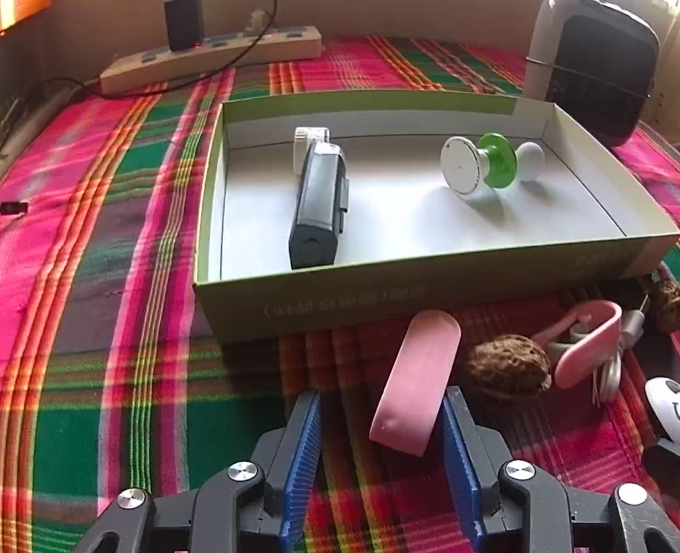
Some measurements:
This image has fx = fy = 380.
**Give the 3D distance separating pixel <627, 438> and pixel <167, 95>. Roughly is fine.**
43 cm

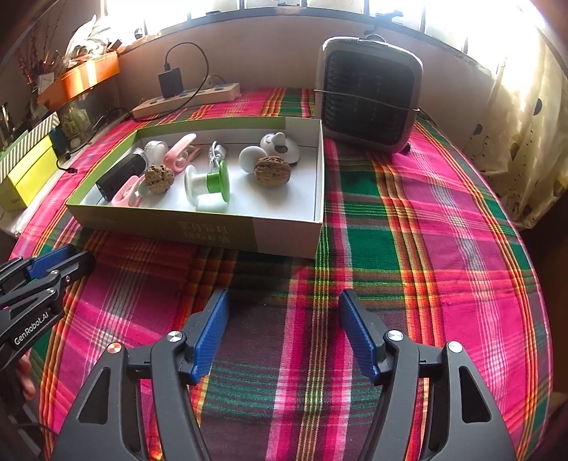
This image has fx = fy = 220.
**Give the 3D distance separating pixel <179, 297> and pixel <350, 419>. Roughly is fine.**
12 cm

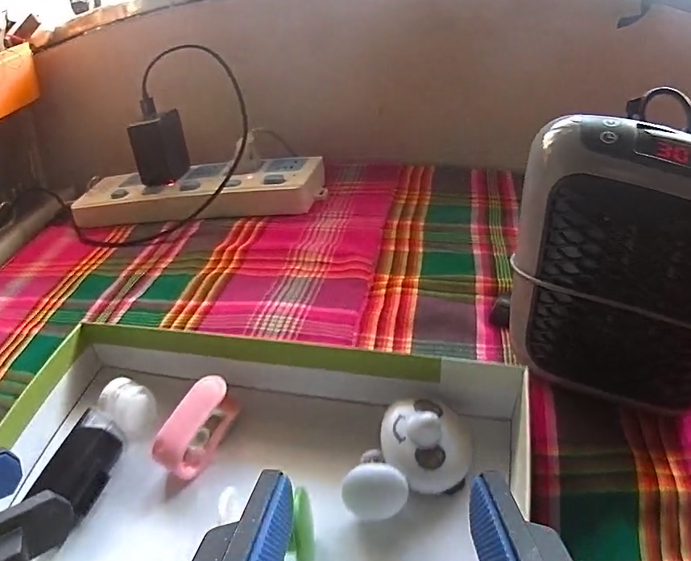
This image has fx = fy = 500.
**Give the 3D distance separating pixel <680, 233> and pixel <476, 19>. Roughly is fine.**
33 cm

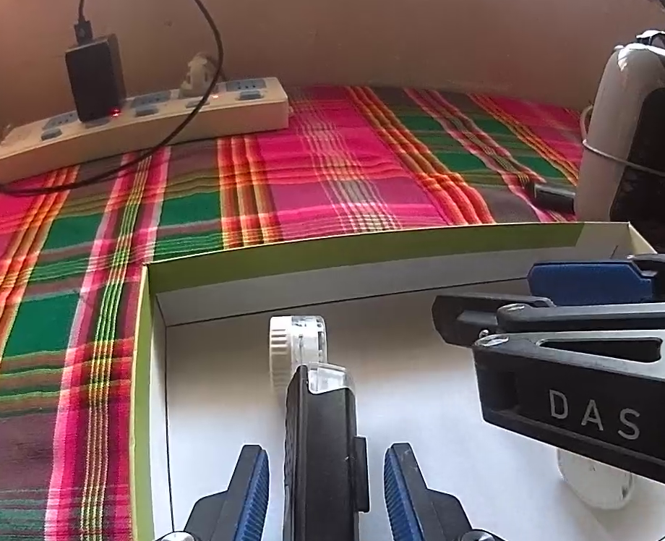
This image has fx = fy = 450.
**Give the 3D distance separating pixel <581, 321> and pixel <152, 386>. Roughly is fine.**
13 cm

